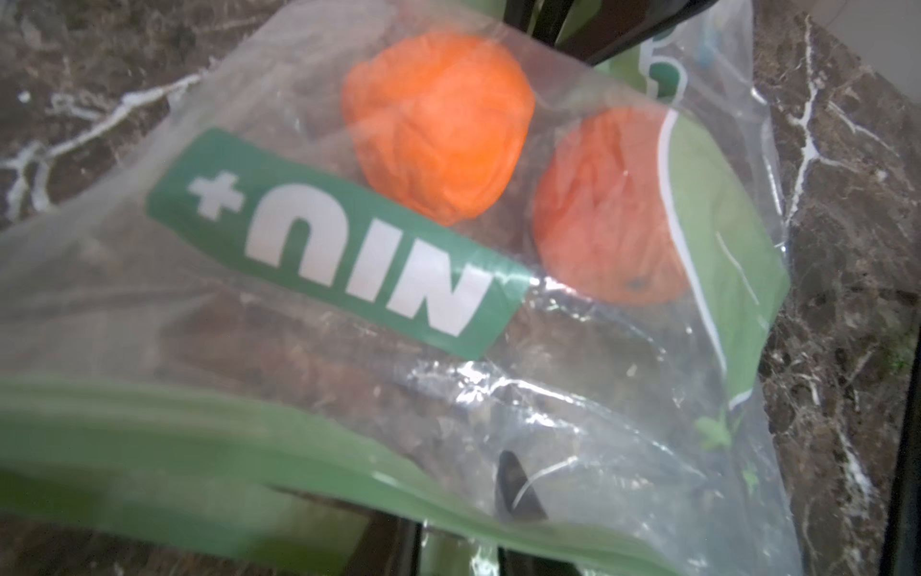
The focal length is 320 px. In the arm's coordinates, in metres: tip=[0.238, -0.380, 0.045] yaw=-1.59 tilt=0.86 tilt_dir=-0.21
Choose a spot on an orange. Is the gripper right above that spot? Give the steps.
Orange: at (439, 101)
Where the gripper would land: (439, 457)
Gap right in the picture ≈ -0.011 m
Gap up in the picture ≈ 0.104 m
Picture right, in the arm's axes = (cos(yaw), sin(yaw)) = (cos(-1.59), sin(-1.59)) = (-0.019, -1.000)
Picture up, in the arm's axes = (-sin(yaw), cos(yaw)) = (1.000, -0.019)
Move = gap right × picture right + gap up × picture up = -0.011 × (-0.019, -1.000) + 0.104 × (1.000, -0.019) = (0.104, 0.009) m
Target = tip + move = (0.238, -0.380) + (0.104, 0.009) = (0.342, -0.371) m
Length of the move = √(0.104² + 0.009²) = 0.104 m
Lined up (within 0.02 m)? 0.104 ≥ 0.02, so no
